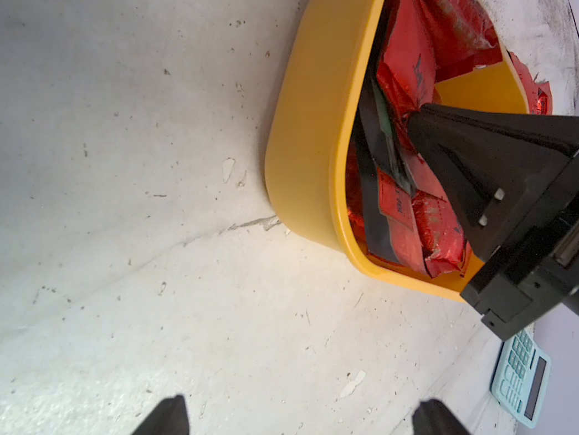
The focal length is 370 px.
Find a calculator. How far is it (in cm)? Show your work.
Position in the image: (523, 367)
Edges: (511, 413), (531, 337)
Size in the image = sqrt((531 - 511)^2 + (413 - 337)^2) = 79 px
Real size ≈ 11.9 cm
Distance = focal length * real size / size in the image = 370 * 11.9 / 79 = 55.7 cm
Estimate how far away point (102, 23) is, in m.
0.14
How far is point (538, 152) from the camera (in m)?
0.16
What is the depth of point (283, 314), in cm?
22.9
